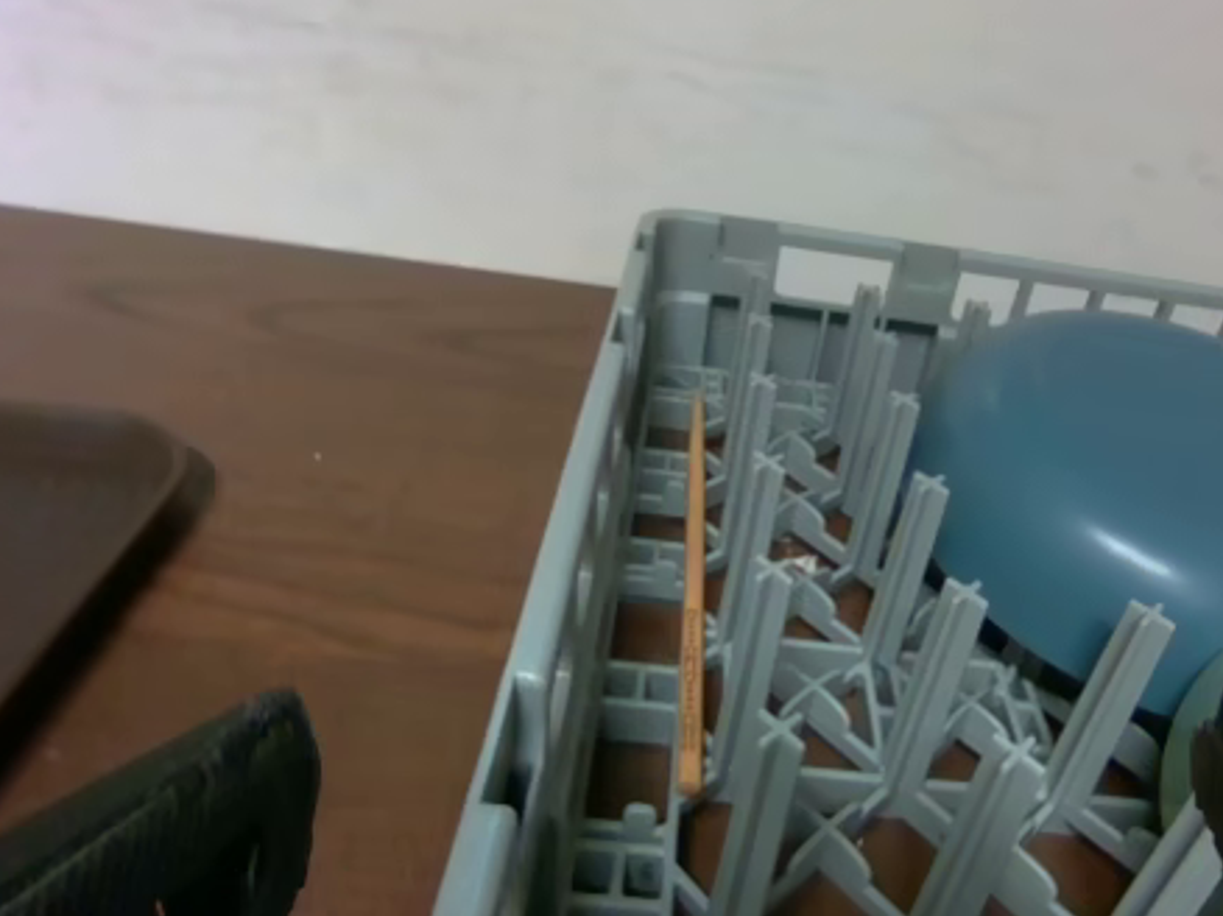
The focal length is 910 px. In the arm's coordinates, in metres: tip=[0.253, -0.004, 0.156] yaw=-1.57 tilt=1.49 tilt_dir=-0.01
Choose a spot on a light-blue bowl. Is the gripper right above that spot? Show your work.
Light-blue bowl: at (1171, 481)
Spot straight below the gripper: below the image
Gap right in the image ~ 0.149 m
Gap up in the image ~ 0.186 m
Image right, in the arm's axes = (cos(yaw), sin(yaw)) = (cos(-1.57), sin(-1.57)) = (0.001, -1.000)
Image up, in the arm's axes = (-sin(yaw), cos(yaw)) = (1.000, 0.001)
Move = gap right * image right + gap up * image up = 0.149 * (0.001, -1.000) + 0.186 * (1.000, 0.001) = (0.186, -0.149) m
New position = tip + move = (0.253, -0.004) + (0.186, -0.149) = (0.439, -0.153) m
Distance to move = sqrt(0.186**2 + (-0.149)**2) = 0.238 m
Lined up (within 0.02 m)? 0.238 >= 0.02, so no
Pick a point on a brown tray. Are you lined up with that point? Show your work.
Brown tray: at (15, 492)
Spot straight below the gripper: below the image
Gap right in the image ~ -0.268 m
Gap up in the image ~ 0.226 m
Image right, in the arm's axes = (cos(yaw), sin(yaw)) = (cos(-1.57), sin(-1.57)) = (0.001, -1.000)
Image up, in the arm's axes = (-sin(yaw), cos(yaw)) = (1.000, 0.001)
Move = gap right * image right + gap up * image up = -0.268 * (0.001, -1.000) + 0.226 * (1.000, 0.001) = (0.226, 0.268) m
New position = tip + move = (0.253, -0.004) + (0.226, 0.268) = (0.479, 0.264) m
Distance to move = sqrt(0.226**2 + 0.268**2) = 0.351 m
Lined up (within 0.02 m)? 0.351 >= 0.02, so no
